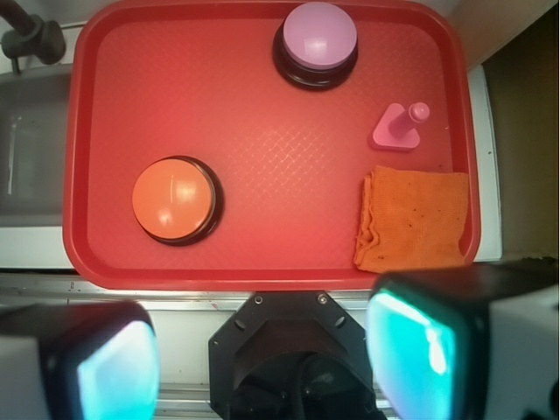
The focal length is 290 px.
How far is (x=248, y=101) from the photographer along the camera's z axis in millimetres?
293

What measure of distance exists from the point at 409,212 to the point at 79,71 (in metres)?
0.364

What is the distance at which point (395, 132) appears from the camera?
282 millimetres

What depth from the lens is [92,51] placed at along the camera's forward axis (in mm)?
289

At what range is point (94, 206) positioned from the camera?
28.5 centimetres

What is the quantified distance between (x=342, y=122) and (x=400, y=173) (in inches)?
3.05

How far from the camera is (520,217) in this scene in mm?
278

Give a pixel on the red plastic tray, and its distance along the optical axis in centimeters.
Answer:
(255, 262), 28.4 centimeters

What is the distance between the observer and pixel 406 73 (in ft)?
0.975

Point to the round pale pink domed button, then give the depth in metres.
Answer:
[316, 37], 0.263 metres

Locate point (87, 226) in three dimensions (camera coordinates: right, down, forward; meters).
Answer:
(-0.181, 0.012, 0.284)

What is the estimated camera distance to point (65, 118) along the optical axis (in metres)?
0.292

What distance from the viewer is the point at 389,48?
0.979 ft

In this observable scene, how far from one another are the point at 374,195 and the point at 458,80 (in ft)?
0.508

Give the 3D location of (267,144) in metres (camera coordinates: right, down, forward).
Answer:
(0.001, -0.070, 0.291)

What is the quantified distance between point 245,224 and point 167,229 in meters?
0.075
